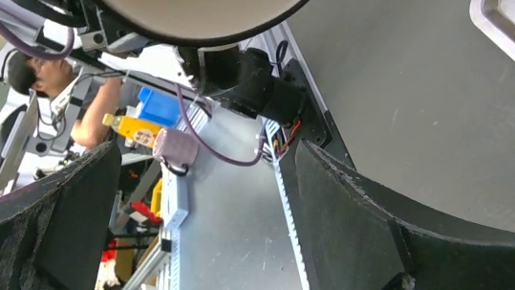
[INFO] lens-to-metal tray near (x=497, y=3) distance: 34.0 centimeters.
[INFO] the metal tray near (x=497, y=3) horizontal side vs hand: Right.
